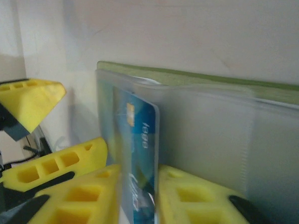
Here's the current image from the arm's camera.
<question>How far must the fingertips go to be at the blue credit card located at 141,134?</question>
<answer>2 centimeters</answer>
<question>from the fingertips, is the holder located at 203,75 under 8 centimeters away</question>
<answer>yes</answer>
